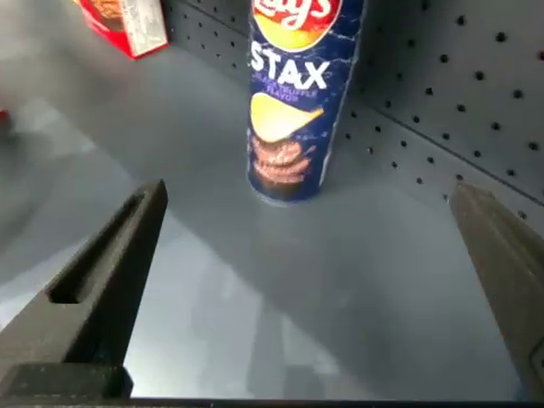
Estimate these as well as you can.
Query: What's the z-distance of point <111, 25> from the camera? Answer in cm.
Result: About 40.8 centimetres
Query: camera to point <15, 297> distance pls
Answer in cm.
Result: About 25.8 centimetres
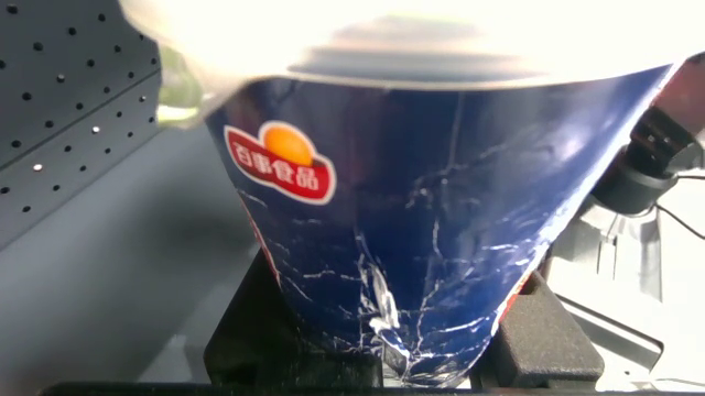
Query: What's the z-distance of point <53, 183> from the camera? Answer in cm.
Result: About 28.7 centimetres
Query: camera to point <40, 52> distance pls
Answer in cm.
Result: About 24.5 centimetres
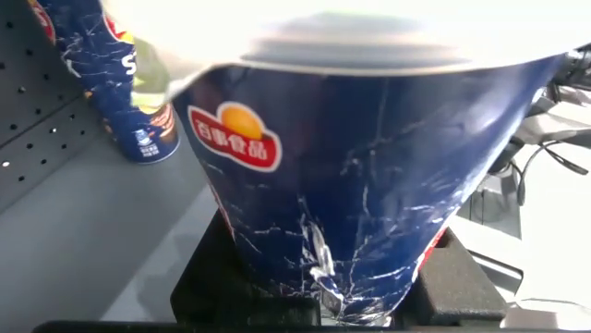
Query: What's the z-distance of point <97, 157> from the camera? Answer in cm.
Result: About 34.1 centimetres
Query: camera to point <104, 56> distance pls
Answer in cm.
Result: About 24.3 centimetres
